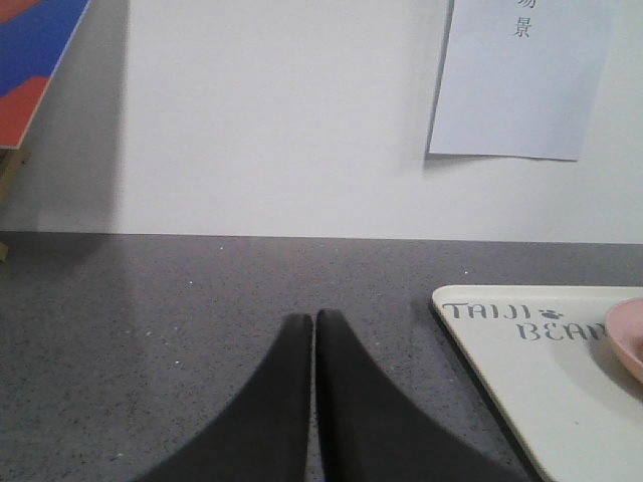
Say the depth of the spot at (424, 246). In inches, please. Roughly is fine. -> 25 inches
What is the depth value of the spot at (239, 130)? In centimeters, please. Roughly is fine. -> 63 centimeters
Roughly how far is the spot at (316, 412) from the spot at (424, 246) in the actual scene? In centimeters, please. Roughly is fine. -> 56 centimeters
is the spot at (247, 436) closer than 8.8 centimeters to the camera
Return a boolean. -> true
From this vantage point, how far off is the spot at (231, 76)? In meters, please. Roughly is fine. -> 0.61 meters
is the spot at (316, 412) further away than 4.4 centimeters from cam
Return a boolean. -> true
